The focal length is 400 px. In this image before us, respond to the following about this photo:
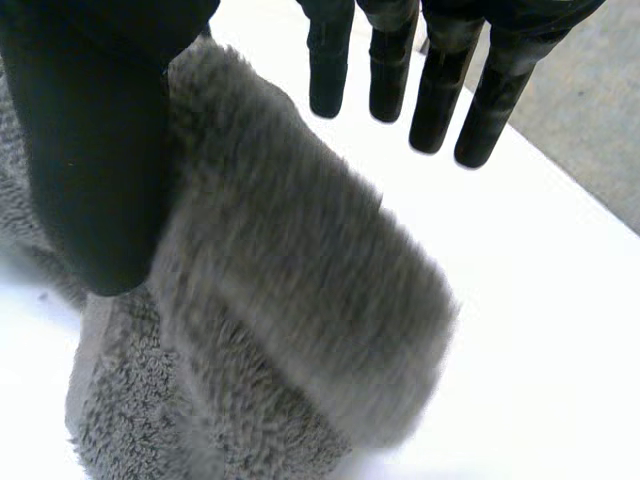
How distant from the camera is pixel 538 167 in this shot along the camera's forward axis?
0.610 metres

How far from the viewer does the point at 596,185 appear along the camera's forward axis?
59.0cm

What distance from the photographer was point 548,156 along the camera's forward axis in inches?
25.53

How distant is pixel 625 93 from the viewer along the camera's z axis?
55.6 cm

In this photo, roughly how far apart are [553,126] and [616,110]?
89mm

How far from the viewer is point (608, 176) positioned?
57.6 centimetres

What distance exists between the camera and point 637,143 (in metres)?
0.545

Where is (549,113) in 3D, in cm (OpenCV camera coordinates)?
(38.6, -20.4, 64.7)

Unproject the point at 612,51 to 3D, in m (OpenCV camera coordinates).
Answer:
(0.430, -0.269, 0.567)

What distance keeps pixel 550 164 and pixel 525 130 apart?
3.45 inches

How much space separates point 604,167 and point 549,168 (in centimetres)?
7.1

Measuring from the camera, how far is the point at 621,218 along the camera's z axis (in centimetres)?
56.3

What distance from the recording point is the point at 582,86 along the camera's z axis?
0.603 m

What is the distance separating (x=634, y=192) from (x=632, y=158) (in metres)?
0.048

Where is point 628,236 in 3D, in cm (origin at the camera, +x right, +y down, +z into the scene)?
(42.8, 0.0, 53.5)

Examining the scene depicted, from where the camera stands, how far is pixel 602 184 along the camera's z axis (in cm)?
58.4
